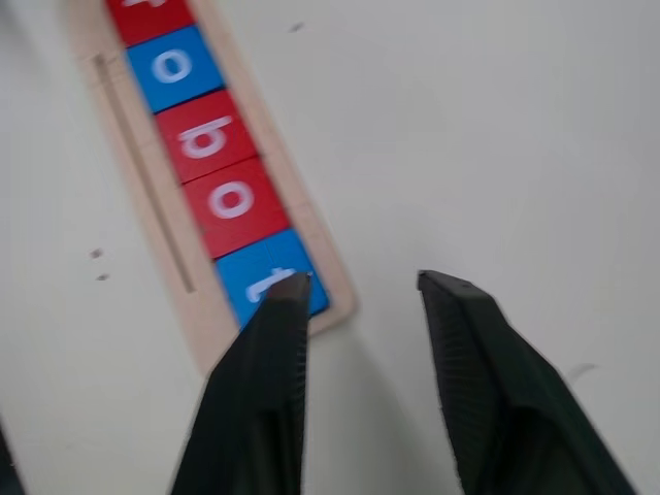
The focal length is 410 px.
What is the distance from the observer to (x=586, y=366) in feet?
0.546

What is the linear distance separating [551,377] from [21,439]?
0.568ft

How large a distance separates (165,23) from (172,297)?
11.8 centimetres

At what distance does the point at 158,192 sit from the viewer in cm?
16.2

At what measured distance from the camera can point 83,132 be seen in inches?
6.67

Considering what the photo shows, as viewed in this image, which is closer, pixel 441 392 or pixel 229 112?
pixel 441 392

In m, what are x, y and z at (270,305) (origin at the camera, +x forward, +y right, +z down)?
(0.079, -0.010, 0.011)

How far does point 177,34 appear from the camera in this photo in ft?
0.566

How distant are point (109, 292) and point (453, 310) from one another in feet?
0.442

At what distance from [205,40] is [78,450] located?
169 millimetres

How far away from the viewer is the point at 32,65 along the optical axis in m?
0.175

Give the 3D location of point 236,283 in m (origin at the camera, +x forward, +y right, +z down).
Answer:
(0.157, -0.033, 0.014)

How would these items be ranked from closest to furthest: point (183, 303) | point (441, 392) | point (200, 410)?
point (200, 410)
point (441, 392)
point (183, 303)

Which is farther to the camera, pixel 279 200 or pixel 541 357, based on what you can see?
pixel 279 200

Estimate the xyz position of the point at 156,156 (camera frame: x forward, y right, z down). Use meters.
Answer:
(0.164, -0.068, -0.037)

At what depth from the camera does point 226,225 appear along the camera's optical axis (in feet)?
0.526

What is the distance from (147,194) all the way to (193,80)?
51 mm

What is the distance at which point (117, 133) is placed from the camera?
0.543 feet

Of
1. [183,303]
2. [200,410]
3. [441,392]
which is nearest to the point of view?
[200,410]

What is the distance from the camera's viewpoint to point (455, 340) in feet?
0.254

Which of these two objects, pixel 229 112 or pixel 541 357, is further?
pixel 229 112

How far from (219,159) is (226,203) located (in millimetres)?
19

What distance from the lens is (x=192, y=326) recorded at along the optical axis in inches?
6.07
